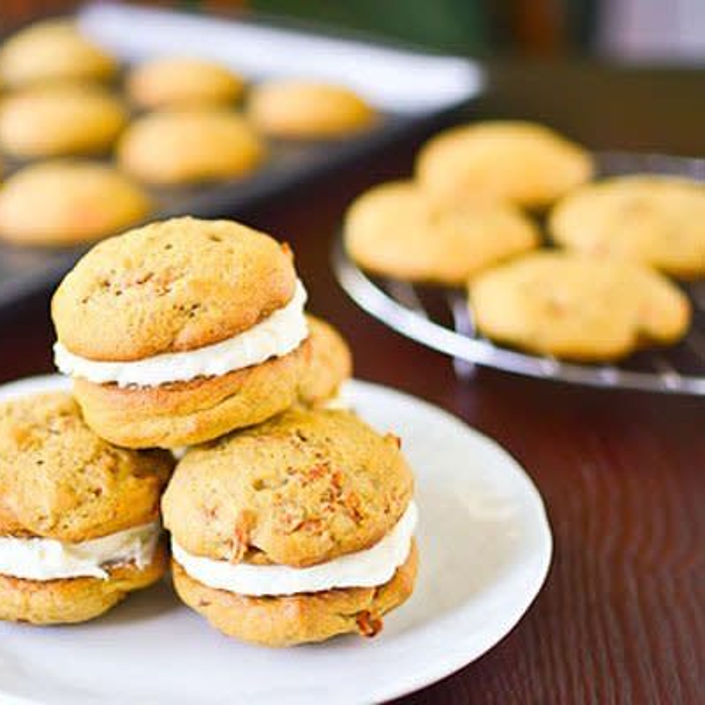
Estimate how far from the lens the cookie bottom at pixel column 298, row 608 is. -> 554 mm
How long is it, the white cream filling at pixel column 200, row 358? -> 70 mm
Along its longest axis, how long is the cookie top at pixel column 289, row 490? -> 68 mm
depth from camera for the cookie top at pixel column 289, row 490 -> 555 mm
